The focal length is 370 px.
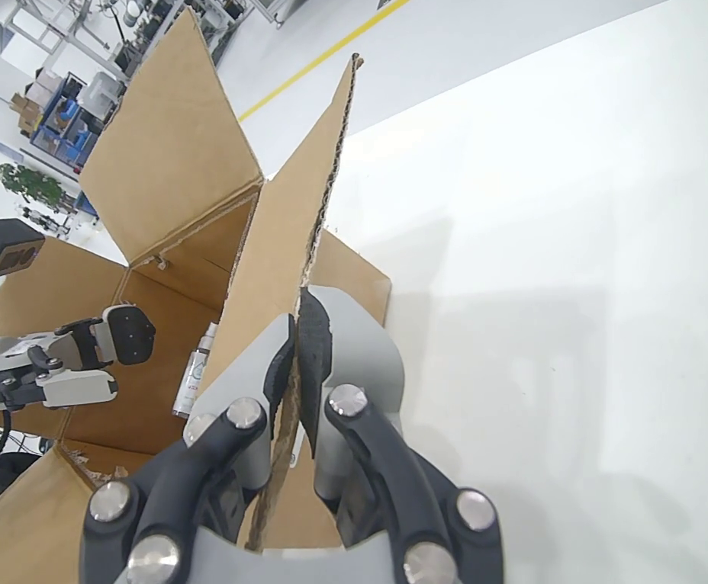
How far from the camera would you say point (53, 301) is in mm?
353

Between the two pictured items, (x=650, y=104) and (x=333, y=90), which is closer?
(x=650, y=104)

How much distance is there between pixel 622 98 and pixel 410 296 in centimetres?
21.5

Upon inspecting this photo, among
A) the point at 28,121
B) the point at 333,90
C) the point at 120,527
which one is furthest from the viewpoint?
the point at 28,121

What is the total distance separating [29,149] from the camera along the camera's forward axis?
4457mm

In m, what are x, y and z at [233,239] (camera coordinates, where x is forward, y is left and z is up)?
(0.323, 0.110, 0.046)

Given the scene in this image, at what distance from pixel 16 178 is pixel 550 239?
669.2 cm

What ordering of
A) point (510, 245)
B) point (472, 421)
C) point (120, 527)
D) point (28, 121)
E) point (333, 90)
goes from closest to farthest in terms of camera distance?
1. point (120, 527)
2. point (472, 421)
3. point (510, 245)
4. point (333, 90)
5. point (28, 121)

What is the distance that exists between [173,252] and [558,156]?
0.357 meters

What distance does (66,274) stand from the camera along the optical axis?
36.5cm

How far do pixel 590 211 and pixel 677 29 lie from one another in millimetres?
159

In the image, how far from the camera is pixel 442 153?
391mm

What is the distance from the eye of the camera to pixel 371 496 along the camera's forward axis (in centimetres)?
7.1

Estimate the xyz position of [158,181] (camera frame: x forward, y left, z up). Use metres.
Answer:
(0.321, 0.179, 0.100)

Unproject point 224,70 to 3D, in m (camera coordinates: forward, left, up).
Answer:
(4.132, 1.474, 2.514)

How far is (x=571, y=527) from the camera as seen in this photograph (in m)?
0.197

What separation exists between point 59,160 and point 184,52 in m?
6.168

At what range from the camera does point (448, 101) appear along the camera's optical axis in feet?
1.371

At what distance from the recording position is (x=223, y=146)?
266 millimetres

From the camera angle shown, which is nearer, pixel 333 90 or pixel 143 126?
pixel 143 126

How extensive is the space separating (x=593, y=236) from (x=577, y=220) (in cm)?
1.8

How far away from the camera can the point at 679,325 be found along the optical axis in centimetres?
21.1
